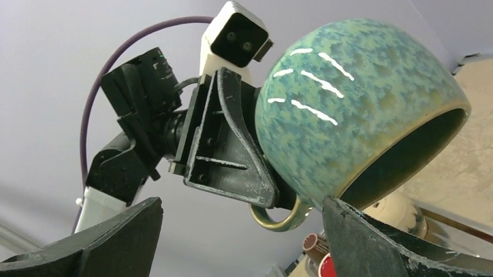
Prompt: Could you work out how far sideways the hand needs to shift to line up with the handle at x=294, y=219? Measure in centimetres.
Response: right by 3.5 centimetres

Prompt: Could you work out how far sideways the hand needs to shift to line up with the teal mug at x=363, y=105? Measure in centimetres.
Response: right by 6.0 centimetres

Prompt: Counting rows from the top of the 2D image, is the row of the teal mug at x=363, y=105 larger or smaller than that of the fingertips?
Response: smaller

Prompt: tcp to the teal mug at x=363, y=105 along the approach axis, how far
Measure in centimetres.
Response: 3.6 centimetres

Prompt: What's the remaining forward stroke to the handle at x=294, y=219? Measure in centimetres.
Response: 2.5 centimetres

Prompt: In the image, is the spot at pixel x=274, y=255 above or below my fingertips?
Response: below

